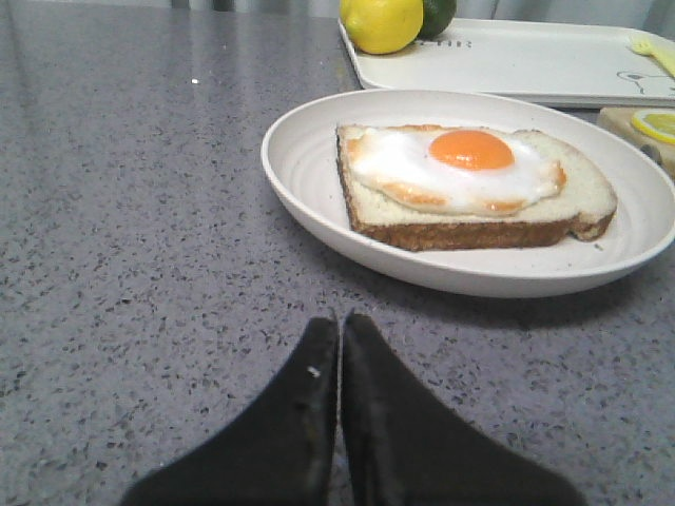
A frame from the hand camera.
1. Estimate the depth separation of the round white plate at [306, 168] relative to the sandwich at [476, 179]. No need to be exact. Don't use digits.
Four centimetres
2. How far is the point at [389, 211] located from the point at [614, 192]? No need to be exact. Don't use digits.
Twelve centimetres
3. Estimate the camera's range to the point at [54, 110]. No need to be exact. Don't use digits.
Thirty-five centimetres
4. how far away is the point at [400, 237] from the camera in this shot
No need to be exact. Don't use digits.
Twenty-three centimetres
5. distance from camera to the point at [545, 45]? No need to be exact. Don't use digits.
Fifty-nine centimetres
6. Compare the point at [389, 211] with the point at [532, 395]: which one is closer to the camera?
The point at [532, 395]
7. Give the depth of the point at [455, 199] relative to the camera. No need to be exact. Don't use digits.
Twenty-four centimetres
